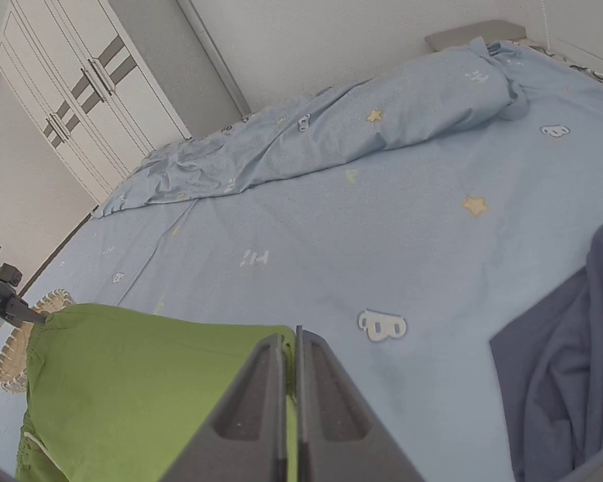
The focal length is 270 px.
Weighing the spot at column 123, row 106 against the spot at column 67, row 284 for camera distance, the nearer is the spot at column 67, row 284.
A string stretched from the spot at column 309, row 204 to the spot at column 123, row 106 would measure 139cm.
Taking depth into account, the spot at column 67, row 284 and the spot at column 350, row 327 are 90cm apart.
Measured point to point, the spot at column 406, row 248 and the spot at column 468, row 391 are 17cm apart.
Ranking the spot at column 415, row 137 and the spot at column 468, row 391 by depth, the farther comes out as the spot at column 415, row 137.
